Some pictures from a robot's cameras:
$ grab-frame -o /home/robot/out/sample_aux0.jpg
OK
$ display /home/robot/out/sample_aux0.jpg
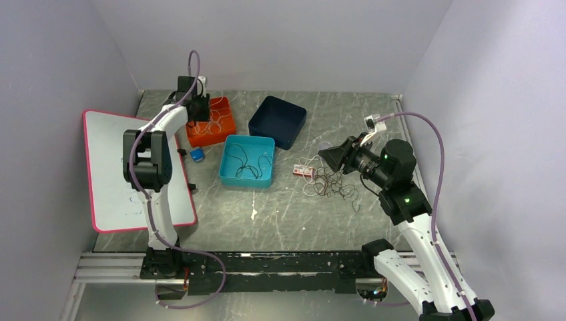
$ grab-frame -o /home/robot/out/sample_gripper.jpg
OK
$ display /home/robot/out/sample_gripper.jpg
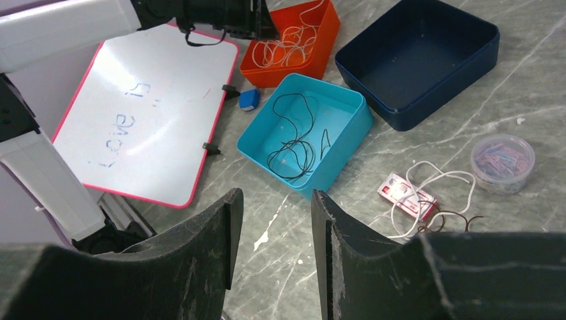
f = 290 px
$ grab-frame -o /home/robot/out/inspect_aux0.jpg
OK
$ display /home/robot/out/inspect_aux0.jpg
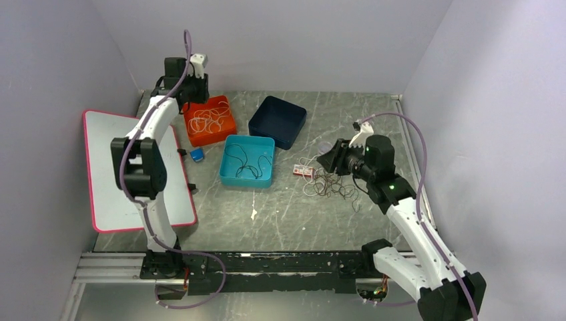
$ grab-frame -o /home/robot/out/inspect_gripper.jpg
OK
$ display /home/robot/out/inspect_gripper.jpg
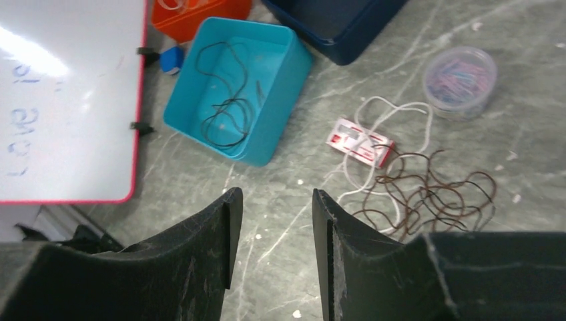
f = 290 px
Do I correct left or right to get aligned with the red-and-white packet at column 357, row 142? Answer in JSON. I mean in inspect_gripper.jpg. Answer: {"estimate": "right"}
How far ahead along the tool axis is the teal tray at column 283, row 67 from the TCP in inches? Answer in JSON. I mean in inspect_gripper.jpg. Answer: {"estimate_in": 9.4}
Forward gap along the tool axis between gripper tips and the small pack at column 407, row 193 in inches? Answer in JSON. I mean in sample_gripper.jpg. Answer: {"estimate_in": 5.3}
